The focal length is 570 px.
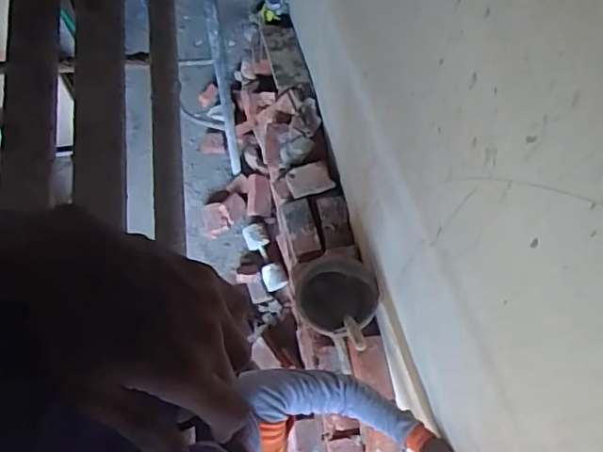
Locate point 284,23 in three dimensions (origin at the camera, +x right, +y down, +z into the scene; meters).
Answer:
(-0.076, -0.881, 2.493)

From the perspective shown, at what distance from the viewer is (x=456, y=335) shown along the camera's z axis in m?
1.07

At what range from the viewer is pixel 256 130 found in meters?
2.59

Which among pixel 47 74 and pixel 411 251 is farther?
pixel 411 251

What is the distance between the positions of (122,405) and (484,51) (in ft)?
2.21

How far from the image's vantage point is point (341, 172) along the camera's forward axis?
213.0 cm

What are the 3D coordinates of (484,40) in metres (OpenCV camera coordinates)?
(0.244, -0.248, 0.765)

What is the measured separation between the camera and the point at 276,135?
2208 millimetres

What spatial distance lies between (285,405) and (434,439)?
1.133ft

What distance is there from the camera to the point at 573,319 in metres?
0.68

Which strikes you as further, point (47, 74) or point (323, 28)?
point (323, 28)

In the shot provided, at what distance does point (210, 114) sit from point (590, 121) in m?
2.08

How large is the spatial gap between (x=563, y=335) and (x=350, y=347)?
109.5 cm

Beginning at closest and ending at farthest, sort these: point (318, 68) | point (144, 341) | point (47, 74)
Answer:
1. point (144, 341)
2. point (47, 74)
3. point (318, 68)

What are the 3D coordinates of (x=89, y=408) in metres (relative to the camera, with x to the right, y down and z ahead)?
(-0.106, 0.091, 0.288)

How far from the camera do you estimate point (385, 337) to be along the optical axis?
1606mm

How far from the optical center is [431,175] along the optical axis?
1.07 meters

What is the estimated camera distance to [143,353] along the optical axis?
283 mm

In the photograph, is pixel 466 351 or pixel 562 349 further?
pixel 466 351

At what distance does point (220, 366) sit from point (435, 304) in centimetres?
91.1

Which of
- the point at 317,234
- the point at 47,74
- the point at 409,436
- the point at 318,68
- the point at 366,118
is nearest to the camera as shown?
the point at 47,74

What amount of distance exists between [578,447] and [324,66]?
1641 mm

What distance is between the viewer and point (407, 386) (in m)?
1.49
